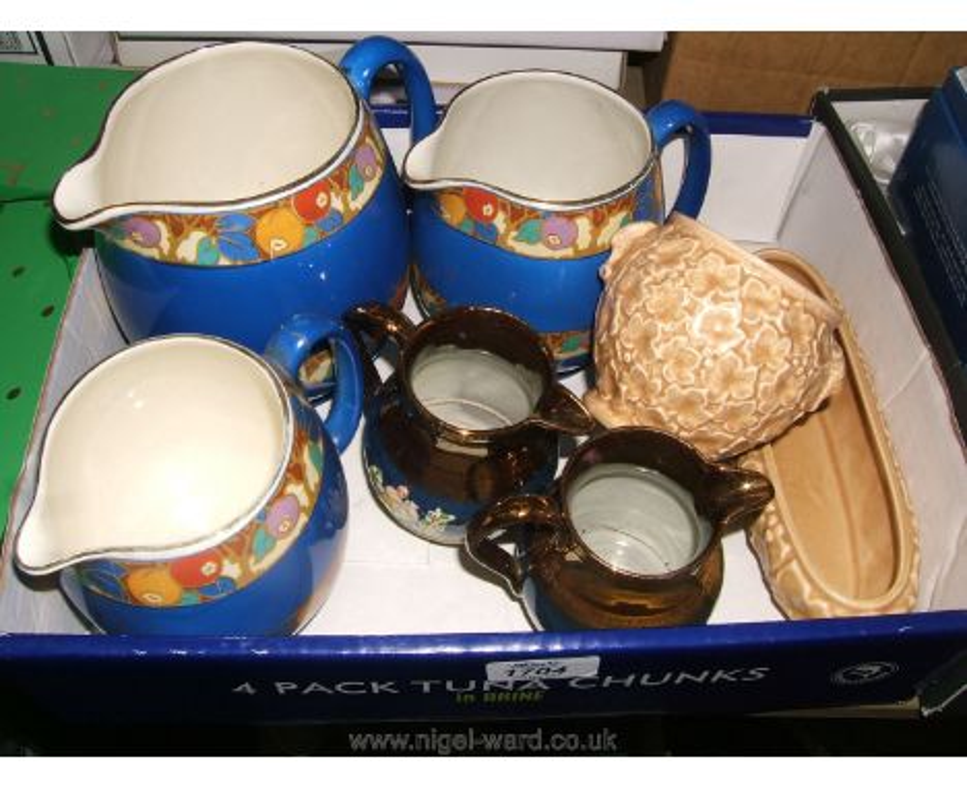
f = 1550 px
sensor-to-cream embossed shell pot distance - 671 mm
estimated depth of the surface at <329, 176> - 668 mm
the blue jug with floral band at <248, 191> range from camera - 750 mm
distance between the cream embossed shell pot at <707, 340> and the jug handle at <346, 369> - 166 mm
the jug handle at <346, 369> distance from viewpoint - 713 mm
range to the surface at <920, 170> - 782 mm
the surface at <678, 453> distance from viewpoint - 687 mm
